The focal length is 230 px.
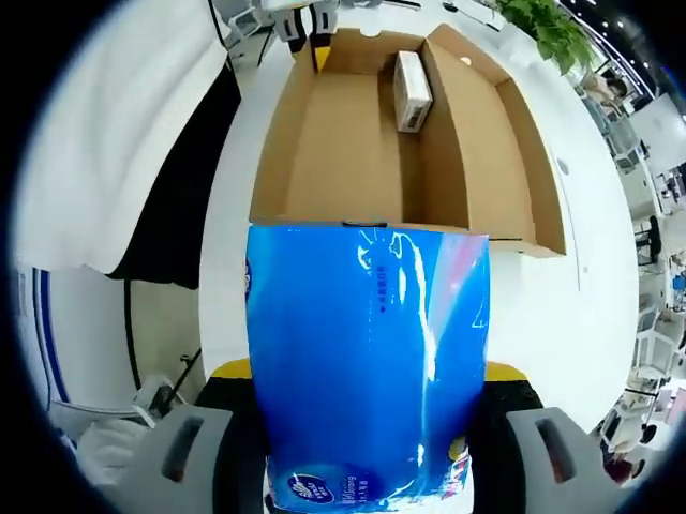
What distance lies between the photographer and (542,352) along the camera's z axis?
23.6cm

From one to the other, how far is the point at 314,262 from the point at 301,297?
1.2 centimetres

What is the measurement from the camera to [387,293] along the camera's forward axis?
0.072m

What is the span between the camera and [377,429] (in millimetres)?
65

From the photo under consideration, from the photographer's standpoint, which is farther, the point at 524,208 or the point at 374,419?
the point at 524,208

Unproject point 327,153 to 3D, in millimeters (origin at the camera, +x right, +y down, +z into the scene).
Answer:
(-39, -125, 238)

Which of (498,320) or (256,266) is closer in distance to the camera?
(256,266)

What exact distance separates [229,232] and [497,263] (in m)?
0.316

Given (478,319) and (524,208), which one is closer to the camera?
(478,319)

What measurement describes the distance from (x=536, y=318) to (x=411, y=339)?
11.51 inches

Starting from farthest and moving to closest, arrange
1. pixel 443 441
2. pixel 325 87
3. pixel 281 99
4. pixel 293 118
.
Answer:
pixel 325 87, pixel 293 118, pixel 281 99, pixel 443 441

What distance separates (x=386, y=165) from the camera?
0.795 feet

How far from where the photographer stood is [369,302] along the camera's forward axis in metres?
0.071

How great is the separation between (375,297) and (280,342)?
0.034m

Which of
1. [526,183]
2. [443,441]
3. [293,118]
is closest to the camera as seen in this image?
[443,441]

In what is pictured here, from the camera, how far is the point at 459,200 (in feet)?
0.531

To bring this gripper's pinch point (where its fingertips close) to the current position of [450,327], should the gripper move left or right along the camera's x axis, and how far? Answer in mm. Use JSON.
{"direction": "right", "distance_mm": 20}

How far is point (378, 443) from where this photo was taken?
0.208 ft

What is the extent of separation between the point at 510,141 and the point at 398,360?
308 millimetres

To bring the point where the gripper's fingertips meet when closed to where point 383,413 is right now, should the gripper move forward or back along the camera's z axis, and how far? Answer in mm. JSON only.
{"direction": "back", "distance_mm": 62}

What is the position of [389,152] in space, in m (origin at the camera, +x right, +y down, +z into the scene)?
(0.034, -0.130, 0.245)

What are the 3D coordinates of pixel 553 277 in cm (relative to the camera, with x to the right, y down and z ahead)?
(29.6, 2.5, 25.4)

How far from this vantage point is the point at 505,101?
23.4cm

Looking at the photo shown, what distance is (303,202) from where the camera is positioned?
0.228m

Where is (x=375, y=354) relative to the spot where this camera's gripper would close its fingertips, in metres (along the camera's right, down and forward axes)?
(-0.007, -0.025, -0.059)

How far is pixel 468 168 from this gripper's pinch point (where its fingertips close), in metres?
0.154

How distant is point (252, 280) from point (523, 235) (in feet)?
0.826
